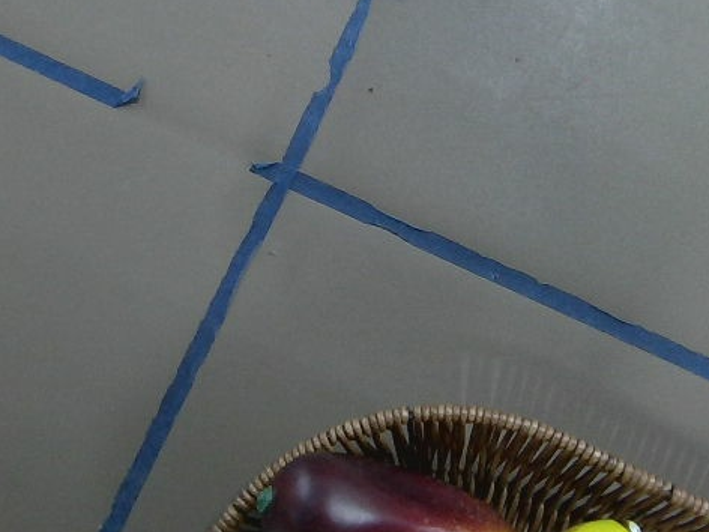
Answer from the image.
Between the spot at x=368, y=128 and the spot at x=268, y=492, which is at greater depth? Answer in a sentence.
The spot at x=368, y=128 is more distant.
How far off is the spot at x=265, y=298 from whoever took this picture? Report lengths in mm. Answer in a sentence.
That's 340mm.
Please report the distance between the lens and the spot at x=227, y=454. Report lengths in mm. Tell me briefly.
336mm from the camera.
